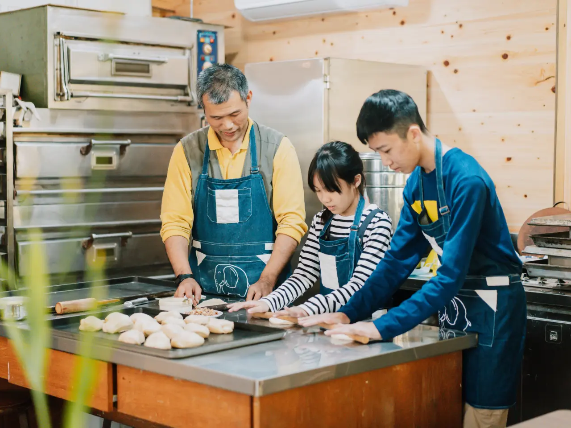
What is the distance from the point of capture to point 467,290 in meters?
1.85

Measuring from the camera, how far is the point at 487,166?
3.48 meters

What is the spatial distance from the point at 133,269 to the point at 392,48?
195 centimetres

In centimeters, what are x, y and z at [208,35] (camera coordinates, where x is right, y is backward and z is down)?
(-47, -411, -108)

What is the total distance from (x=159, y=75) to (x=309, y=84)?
0.96m

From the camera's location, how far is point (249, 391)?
1.30 meters

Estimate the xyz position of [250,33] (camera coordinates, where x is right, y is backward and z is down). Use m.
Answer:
(-0.24, -4.56, -1.22)

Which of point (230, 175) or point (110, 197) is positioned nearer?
point (230, 175)

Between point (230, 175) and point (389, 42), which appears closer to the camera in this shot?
point (230, 175)

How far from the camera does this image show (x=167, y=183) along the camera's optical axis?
272 centimetres

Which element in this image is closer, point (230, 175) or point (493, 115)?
point (230, 175)

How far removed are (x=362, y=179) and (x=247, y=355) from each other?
1.00m

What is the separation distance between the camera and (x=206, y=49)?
4090 mm

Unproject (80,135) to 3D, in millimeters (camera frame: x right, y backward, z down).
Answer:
(-1116, -3699, -428)

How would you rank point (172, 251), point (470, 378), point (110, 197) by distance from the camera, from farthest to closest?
point (110, 197) > point (172, 251) > point (470, 378)

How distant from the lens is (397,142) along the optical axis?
1.75 metres

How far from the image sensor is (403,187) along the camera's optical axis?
11.0ft

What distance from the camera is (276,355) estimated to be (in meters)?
1.54

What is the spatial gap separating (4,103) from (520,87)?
8.42ft

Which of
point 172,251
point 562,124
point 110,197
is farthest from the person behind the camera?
point 110,197

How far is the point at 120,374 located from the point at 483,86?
8.49 ft

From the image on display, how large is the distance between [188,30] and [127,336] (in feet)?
9.09

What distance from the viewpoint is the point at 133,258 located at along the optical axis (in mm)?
3882
